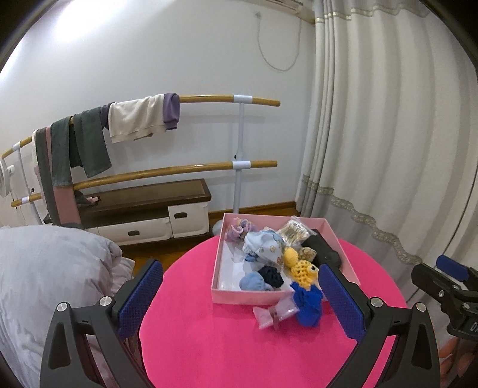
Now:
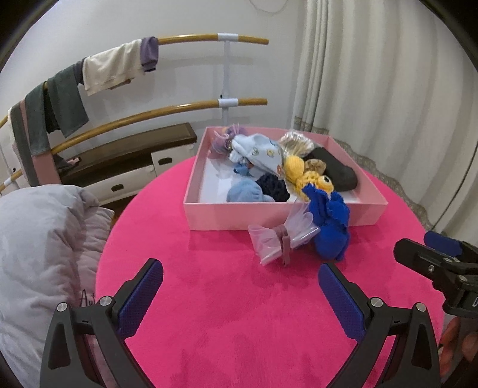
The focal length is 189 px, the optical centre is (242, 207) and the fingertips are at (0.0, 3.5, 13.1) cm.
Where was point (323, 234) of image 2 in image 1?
[301, 312]
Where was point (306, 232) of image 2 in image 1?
[289, 311]
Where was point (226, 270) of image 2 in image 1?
[236, 333]
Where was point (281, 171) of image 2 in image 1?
[280, 261]
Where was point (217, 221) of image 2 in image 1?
[232, 299]
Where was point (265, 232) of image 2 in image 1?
[263, 311]
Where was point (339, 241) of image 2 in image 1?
[312, 317]
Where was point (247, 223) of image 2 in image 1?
[252, 304]
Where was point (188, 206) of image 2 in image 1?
[213, 290]
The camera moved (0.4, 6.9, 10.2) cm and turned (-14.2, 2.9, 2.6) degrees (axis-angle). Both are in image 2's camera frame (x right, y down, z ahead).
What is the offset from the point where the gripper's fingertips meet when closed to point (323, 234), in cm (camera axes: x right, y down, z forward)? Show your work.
Match in image 1: (301, 312)
Lens distortion: too large to triangulate
Depth: about 21.8 cm
Right of the camera: about 10.1 cm
Down from the camera: about 3.3 cm
From the fingertips = (right, down, depth) - fingertips = (10.1, 3.3, 21.8) - (0.0, 3.5, 13.1) = (10.1, -0.2, 8.7) cm
Would the fingertips close on that exact spot? no
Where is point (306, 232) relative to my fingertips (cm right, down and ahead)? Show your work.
Match in image 1: (289, 311)
Lens distortion: too large to triangulate
Depth: about 22.5 cm
Right of the camera: about 7.9 cm
Down from the camera: about 3.0 cm
From the fingertips = (right, down, depth) - fingertips = (7.9, 3.0, 22.5) - (0.0, 3.5, 13.1) = (7.9, -0.5, 9.4) cm
Would the fingertips close on that exact spot? no
